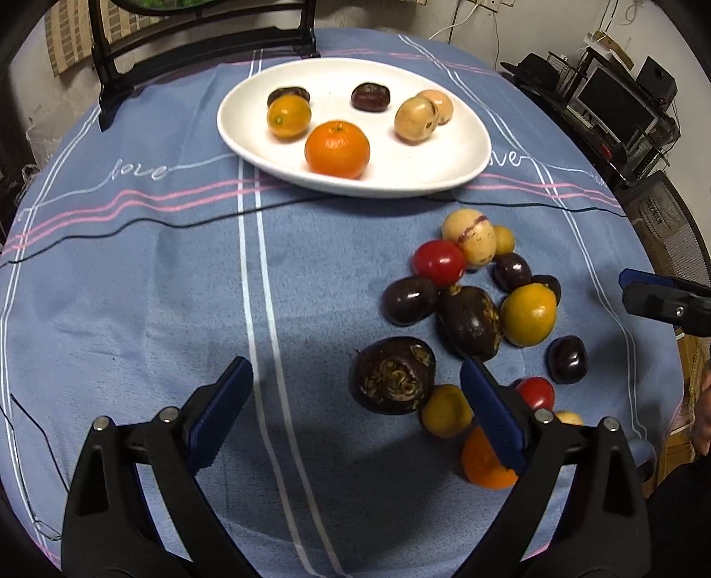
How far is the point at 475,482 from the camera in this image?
104 mm

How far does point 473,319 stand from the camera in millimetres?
135

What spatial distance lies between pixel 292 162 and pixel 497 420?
0.213 meters

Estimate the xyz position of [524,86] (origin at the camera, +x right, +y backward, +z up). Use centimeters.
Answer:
(77.6, -82.8, 89.6)

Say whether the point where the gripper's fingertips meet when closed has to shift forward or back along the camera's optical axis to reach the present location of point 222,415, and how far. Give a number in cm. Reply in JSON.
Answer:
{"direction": "back", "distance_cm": 5.1}

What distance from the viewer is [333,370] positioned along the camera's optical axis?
0.143m

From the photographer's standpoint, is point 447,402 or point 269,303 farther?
point 269,303

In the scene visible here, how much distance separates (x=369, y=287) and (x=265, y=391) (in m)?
0.086

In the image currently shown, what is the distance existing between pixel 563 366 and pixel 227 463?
215 millimetres

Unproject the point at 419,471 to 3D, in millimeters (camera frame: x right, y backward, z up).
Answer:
(35, -119, -102)

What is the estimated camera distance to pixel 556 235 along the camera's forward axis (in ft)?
0.696

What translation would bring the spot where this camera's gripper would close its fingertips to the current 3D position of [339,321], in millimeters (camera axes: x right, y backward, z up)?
(-9, -25, 12)

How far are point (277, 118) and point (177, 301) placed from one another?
0.504 feet

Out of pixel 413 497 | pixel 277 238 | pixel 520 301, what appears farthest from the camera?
pixel 277 238

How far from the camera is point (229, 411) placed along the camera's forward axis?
85mm

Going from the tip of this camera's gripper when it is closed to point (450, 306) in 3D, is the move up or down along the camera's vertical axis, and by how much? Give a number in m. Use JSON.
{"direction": "up", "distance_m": 0.021}

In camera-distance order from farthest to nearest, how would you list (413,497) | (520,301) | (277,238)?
1. (277,238)
2. (520,301)
3. (413,497)

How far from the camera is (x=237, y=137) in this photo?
0.601ft

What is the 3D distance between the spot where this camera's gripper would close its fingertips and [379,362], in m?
0.013

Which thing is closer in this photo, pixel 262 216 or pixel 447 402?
pixel 447 402

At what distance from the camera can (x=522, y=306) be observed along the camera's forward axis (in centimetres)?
14.2

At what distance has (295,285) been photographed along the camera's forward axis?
162 mm

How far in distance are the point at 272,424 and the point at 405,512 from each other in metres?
0.088

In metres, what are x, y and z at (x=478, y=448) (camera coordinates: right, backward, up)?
(0.062, -0.108, -0.084)

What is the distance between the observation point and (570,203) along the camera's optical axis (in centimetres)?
23.6

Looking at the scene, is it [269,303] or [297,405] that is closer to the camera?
[297,405]

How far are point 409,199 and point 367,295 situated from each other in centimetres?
8.8
